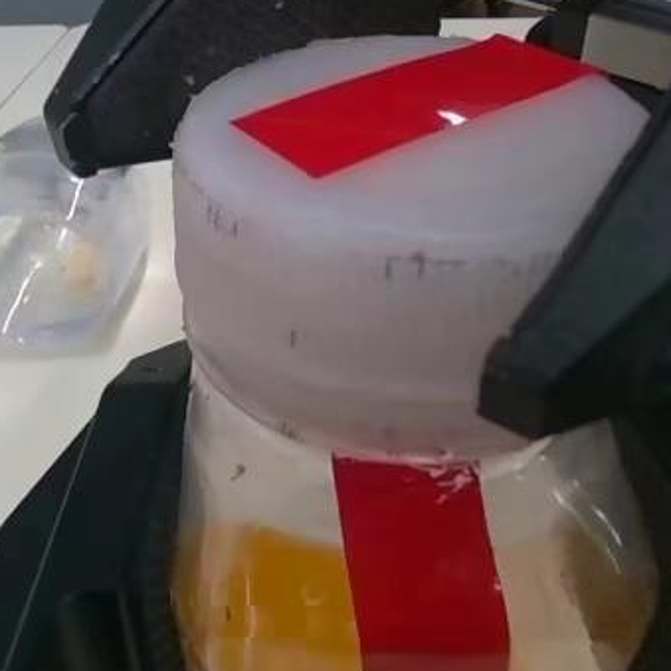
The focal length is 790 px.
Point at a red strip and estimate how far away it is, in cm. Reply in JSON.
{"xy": [418, 588], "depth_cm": 5.9}
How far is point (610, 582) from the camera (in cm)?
6.4
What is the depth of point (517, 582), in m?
0.061
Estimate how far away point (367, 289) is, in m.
0.053
